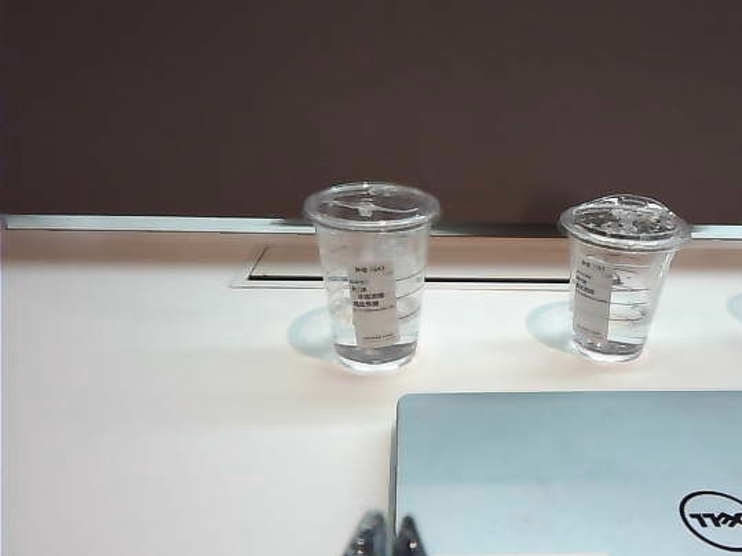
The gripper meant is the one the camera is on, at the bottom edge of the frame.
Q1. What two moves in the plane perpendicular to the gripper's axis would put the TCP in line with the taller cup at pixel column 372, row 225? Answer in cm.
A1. left 4.7 and down 8.4

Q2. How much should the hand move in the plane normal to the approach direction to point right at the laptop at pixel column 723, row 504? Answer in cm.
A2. right 14.9 and down 17.7

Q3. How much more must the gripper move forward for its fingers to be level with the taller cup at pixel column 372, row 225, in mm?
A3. 318

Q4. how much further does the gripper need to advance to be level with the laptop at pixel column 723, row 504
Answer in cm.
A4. 16.9

